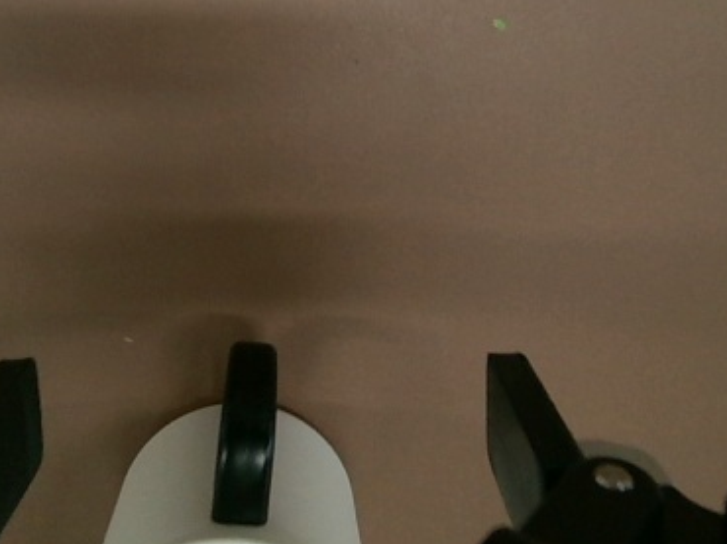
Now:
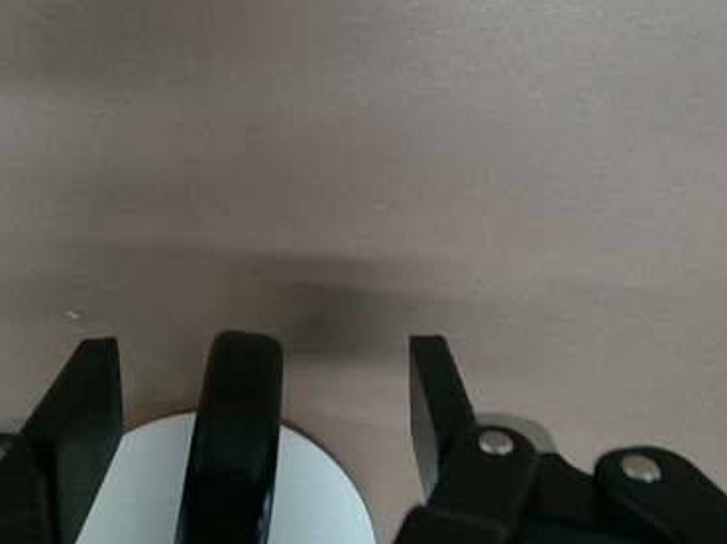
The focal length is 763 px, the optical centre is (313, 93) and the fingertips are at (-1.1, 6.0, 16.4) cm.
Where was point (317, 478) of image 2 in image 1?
[305, 449]
